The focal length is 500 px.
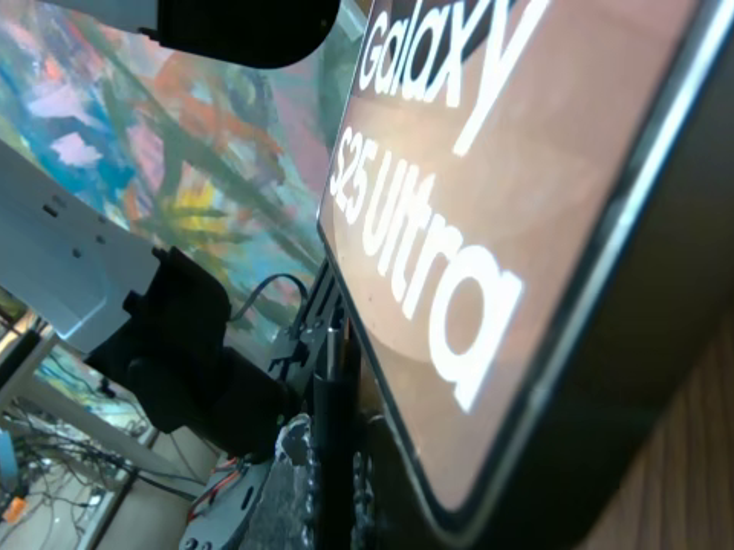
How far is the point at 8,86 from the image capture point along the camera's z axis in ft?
3.370

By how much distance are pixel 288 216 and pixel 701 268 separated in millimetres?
1088

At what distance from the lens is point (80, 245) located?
25.7 centimetres

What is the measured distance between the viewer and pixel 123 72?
917 millimetres

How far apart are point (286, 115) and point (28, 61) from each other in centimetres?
58.6

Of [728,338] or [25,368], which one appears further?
[25,368]

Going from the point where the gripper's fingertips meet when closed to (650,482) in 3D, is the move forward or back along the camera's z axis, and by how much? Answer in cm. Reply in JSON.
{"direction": "forward", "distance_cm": 12.7}

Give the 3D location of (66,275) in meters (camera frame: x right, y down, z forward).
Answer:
(-0.160, 0.000, 0.250)

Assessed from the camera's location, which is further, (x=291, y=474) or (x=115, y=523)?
(x=115, y=523)

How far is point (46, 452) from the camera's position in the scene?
7.644 feet

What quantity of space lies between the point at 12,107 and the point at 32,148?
11.7cm

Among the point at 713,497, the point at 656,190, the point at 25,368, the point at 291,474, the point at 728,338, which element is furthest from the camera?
the point at 25,368

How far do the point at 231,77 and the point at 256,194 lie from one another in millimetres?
275

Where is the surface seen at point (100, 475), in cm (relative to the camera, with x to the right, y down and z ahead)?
(-128.9, 97.4, 227.9)

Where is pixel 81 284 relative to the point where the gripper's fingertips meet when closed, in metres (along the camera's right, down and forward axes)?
(-0.145, -0.029, 0.160)

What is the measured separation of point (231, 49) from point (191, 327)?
7.31 inches

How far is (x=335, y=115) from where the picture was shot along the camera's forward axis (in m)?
0.853

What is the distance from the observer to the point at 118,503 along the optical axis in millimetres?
2243

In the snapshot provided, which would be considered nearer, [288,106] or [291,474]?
[291,474]

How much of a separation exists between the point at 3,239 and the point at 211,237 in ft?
3.376

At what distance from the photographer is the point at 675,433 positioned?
0.228 meters

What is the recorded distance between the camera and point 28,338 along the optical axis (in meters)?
1.281

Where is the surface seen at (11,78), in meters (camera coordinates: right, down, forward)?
(-0.780, -0.433, 1.011)

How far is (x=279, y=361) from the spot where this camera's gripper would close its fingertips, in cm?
32.4

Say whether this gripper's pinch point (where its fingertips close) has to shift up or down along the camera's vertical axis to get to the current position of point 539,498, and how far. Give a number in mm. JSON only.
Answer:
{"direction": "up", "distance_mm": 21}

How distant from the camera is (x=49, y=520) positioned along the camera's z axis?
8.405ft

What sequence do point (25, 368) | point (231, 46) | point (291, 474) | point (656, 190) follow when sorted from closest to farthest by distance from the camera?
point (656, 190), point (291, 474), point (231, 46), point (25, 368)
